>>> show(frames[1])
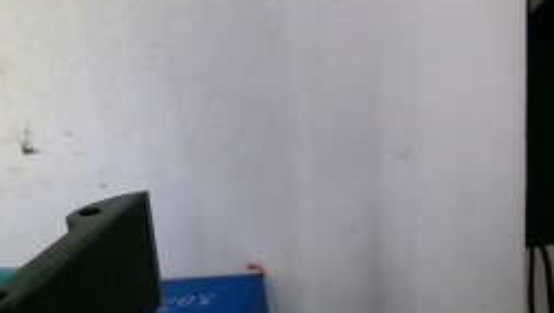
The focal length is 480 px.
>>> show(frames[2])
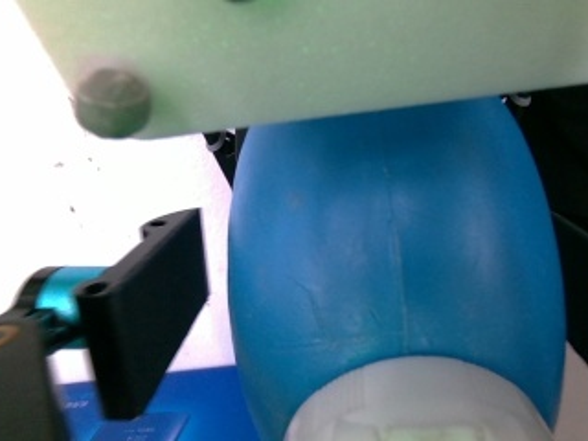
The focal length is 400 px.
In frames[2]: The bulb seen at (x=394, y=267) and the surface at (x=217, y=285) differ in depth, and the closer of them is the bulb seen at (x=394, y=267).
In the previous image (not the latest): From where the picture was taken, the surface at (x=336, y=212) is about 0.25 m away.
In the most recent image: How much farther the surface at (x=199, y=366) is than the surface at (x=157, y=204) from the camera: 0.05 m.
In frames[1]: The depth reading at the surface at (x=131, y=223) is 0.09 m.
